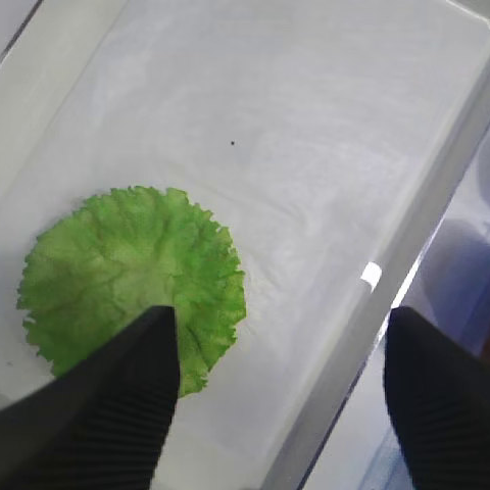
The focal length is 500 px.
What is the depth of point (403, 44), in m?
0.310
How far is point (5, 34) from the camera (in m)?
0.299
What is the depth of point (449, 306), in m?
0.295
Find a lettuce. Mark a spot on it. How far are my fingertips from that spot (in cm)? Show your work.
Where the fingertips would meet: pixel (283, 331), depth ≈ 12.2 cm
Lettuce: pixel (138, 249), depth ≈ 26.9 cm
Forward = object depth − fingertip depth = 26.9 − 12.2 = 14.7 cm
Right of the fingertips ≈ -7.9 cm
Down from the fingertips ≈ -1.4 cm
Distance = √(forward² + right² + down²) = √(14.7² + (-7.9)² + (-1.4)²) = 16.7 cm
